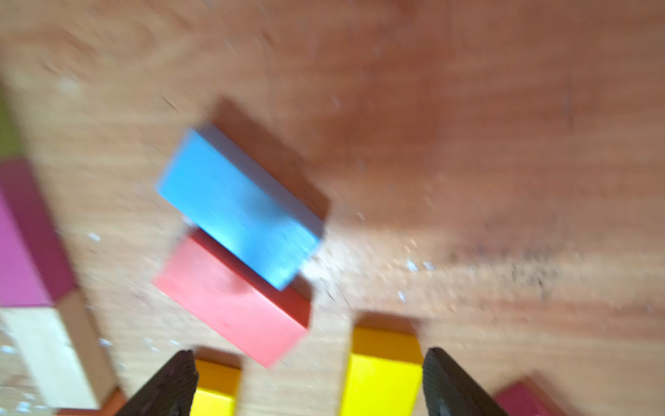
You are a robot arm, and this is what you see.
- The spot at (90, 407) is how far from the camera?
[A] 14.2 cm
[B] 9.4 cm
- [A] 14.2 cm
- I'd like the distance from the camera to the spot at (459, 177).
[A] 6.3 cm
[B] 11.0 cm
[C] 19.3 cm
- [B] 11.0 cm
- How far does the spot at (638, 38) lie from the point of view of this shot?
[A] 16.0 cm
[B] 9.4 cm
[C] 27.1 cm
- [B] 9.4 cm
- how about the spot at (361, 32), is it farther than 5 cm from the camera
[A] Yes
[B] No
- [A] Yes
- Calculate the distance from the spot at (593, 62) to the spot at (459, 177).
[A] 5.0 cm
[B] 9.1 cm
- [A] 5.0 cm
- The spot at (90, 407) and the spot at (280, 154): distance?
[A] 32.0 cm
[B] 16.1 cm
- [B] 16.1 cm
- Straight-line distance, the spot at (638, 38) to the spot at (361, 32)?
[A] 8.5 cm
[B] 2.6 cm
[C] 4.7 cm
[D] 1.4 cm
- [A] 8.5 cm
